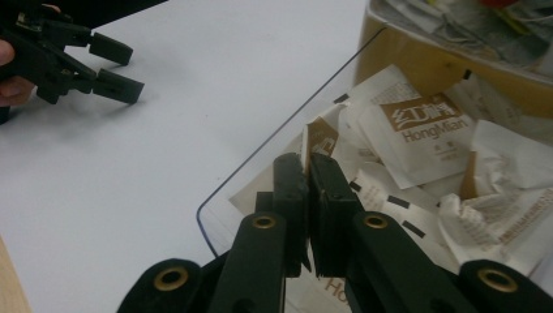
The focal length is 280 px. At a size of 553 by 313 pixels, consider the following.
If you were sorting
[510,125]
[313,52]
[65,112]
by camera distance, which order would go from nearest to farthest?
[510,125] < [65,112] < [313,52]

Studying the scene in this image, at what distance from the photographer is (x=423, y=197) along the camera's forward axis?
5.14 inches

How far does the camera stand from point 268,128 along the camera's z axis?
0.248 metres

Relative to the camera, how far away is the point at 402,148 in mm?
143

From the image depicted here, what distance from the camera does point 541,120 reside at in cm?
14.4

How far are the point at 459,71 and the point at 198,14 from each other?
373 mm

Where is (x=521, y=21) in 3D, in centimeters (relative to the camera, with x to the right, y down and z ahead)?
(8.4, -4.6, 9.7)

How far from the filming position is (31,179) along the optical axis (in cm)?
22.3

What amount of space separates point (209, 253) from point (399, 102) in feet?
0.470

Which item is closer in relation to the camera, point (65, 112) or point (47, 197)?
point (47, 197)

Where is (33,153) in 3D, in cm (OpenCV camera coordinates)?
(-20.9, -0.3, 24.3)

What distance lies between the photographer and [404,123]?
0.148 metres

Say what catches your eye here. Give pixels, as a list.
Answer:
- tray (224, 196)

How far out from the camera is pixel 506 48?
103 millimetres

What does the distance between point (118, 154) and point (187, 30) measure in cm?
22.6

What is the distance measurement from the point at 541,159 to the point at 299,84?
0.209 meters

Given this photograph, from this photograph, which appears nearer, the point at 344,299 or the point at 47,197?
the point at 344,299

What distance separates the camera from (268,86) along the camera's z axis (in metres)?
0.288
